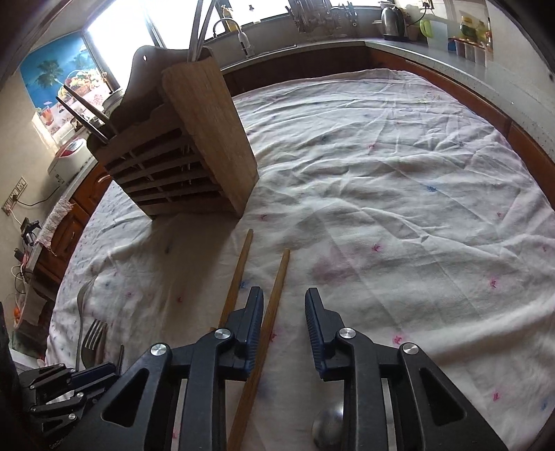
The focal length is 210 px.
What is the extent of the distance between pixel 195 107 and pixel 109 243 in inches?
10.05

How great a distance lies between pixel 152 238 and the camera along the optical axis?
20.8cm

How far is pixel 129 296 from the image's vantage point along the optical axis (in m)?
0.171

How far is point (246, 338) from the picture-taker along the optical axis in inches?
3.10

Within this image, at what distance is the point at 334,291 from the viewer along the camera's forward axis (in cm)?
12.6

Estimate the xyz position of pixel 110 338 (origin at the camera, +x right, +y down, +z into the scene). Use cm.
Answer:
(-17.5, 10.3, 14.7)

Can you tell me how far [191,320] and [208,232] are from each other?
0.264 feet

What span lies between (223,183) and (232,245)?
5.1 cm

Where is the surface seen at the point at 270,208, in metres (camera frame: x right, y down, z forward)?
(-0.010, -0.025, 0.183)

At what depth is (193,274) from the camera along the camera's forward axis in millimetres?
164

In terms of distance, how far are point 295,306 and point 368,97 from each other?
1.100 ft

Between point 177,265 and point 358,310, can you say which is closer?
point 358,310

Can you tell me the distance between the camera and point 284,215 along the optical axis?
0.173 meters

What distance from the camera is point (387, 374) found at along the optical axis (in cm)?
6.4

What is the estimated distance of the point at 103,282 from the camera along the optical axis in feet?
0.646

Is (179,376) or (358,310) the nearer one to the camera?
(179,376)

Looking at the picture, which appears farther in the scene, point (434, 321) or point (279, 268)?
point (279, 268)

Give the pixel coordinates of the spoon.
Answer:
[328,430]
